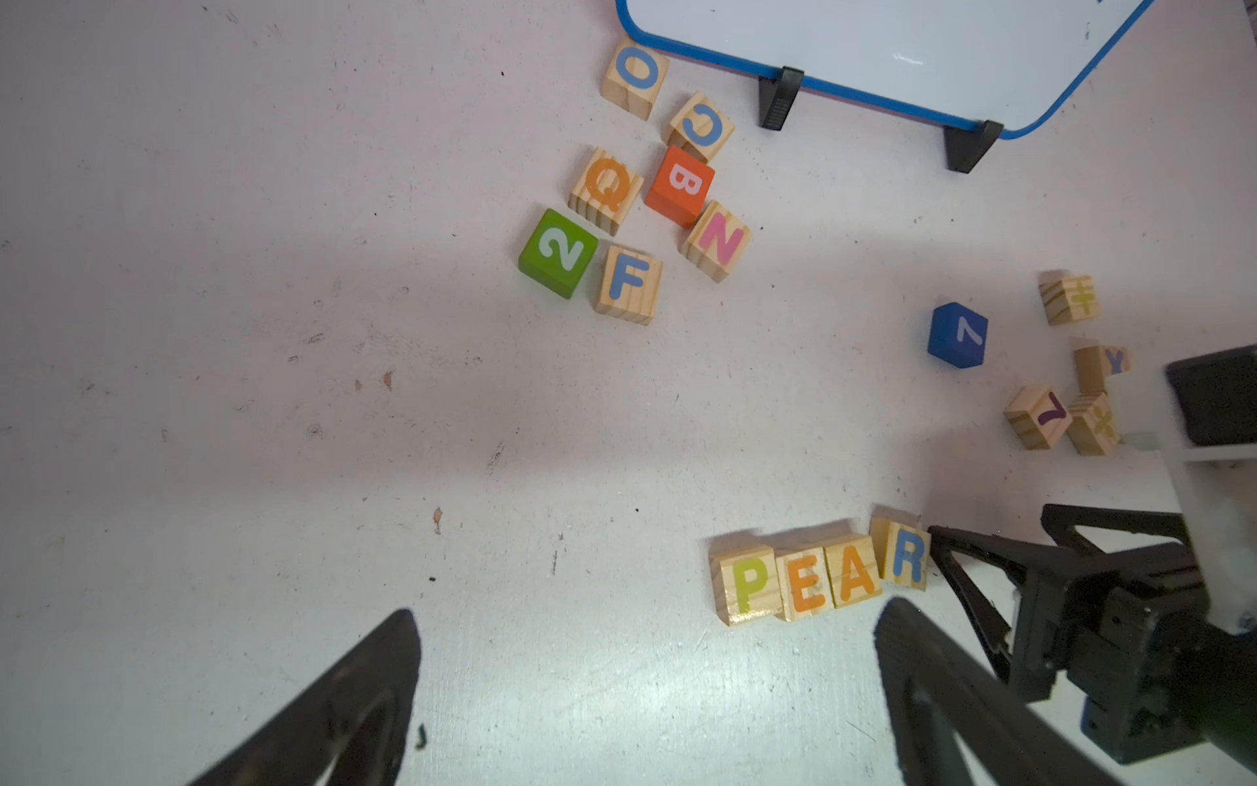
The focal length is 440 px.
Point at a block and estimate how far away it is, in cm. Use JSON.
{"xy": [556, 255], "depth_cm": 21.6}
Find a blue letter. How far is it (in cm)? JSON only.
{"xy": [704, 110], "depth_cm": 25.2}
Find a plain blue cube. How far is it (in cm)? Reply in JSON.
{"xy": [958, 329], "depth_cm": 27.6}
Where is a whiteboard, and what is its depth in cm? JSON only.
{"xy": [958, 63], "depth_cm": 26.6}
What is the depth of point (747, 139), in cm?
27.4
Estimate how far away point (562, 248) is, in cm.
21.7
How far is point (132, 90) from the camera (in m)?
0.194
